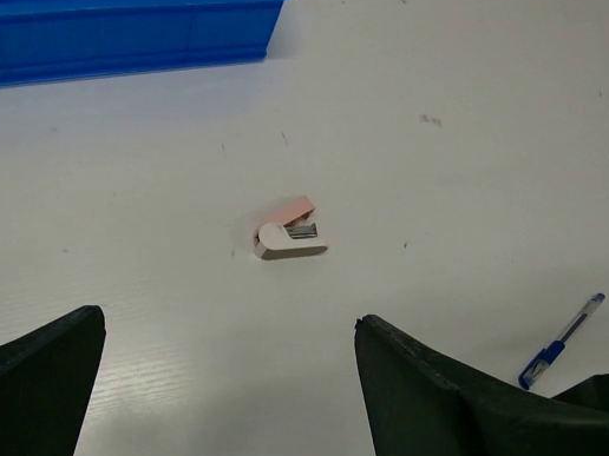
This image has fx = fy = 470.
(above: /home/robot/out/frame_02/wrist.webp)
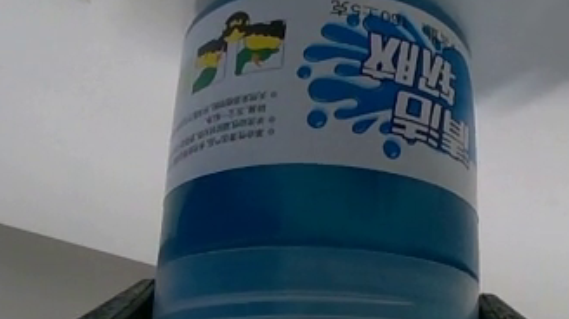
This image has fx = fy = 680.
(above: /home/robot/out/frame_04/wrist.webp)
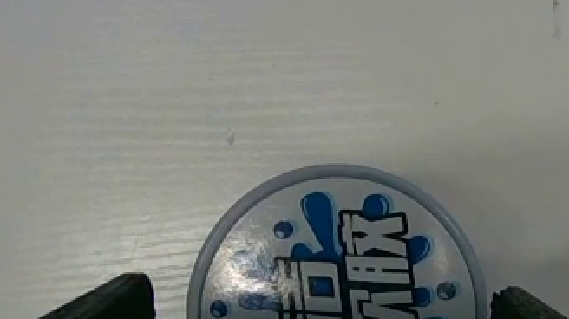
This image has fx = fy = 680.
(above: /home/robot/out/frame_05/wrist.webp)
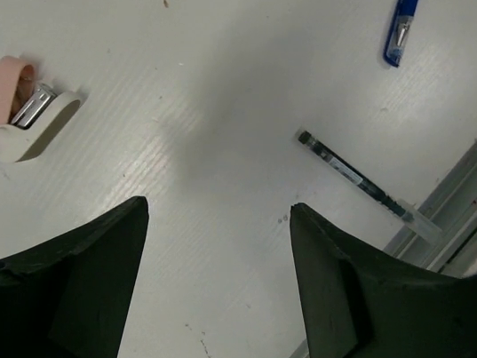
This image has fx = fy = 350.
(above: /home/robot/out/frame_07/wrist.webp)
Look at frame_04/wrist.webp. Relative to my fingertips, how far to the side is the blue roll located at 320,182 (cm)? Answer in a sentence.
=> The TCP must translate sideways to align with the blue roll located at 320,182, by 0.2 centimeters right.
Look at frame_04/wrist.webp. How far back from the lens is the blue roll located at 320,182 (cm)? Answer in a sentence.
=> The z-distance from the camera to the blue roll located at 320,182 is 11.3 centimeters.
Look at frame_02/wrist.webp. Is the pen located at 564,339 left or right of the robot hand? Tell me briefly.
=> The pen located at 564,339 lies to the gripper's right.
